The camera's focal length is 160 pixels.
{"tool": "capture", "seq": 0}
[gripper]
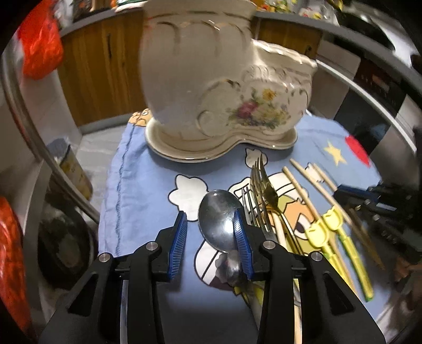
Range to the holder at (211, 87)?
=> That's 3.7 inches.
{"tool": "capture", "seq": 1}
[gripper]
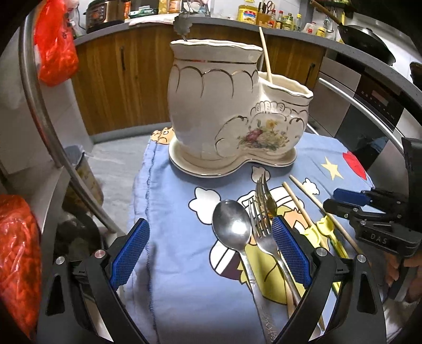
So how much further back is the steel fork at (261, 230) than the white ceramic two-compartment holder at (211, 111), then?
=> Estimated 1.4 inches.
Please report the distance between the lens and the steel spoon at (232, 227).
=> 6.1 inches or so.
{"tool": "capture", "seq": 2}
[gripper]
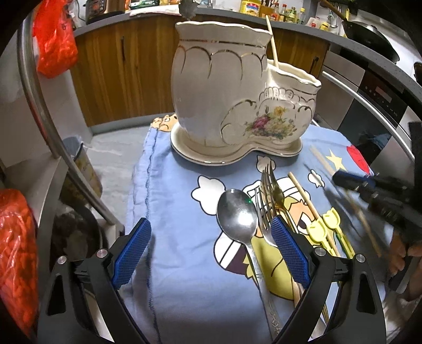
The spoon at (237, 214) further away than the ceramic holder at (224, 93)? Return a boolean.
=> True
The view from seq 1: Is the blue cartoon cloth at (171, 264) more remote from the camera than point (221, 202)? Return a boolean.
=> False
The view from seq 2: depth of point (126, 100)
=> The camera is 33.5 inches from point (126, 100).
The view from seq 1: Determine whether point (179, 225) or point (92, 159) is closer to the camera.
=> The closer one is point (179, 225).
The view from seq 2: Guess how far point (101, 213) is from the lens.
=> I'd estimate 17.2 inches.
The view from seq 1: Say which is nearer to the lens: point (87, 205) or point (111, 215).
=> Point (87, 205) sits closer.
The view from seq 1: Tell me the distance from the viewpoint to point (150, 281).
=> Close to 4.5 inches.
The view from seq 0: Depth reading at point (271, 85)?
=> Point (271, 85) sits about 4.5 inches away.
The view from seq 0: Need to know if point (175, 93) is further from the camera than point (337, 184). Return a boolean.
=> False
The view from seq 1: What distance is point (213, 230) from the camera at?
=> Looks like 6.3 inches.
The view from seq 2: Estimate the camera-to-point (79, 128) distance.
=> It's 29.9 inches away.
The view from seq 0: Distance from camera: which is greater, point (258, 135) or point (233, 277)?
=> Point (258, 135), it's more distant.
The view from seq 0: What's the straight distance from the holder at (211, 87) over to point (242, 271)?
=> About 5.1 inches apart.
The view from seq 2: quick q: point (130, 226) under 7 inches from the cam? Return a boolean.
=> True
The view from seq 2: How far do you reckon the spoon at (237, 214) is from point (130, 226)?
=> They're about 4.1 inches apart.
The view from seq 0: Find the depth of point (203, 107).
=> I'd say 4.2 inches.
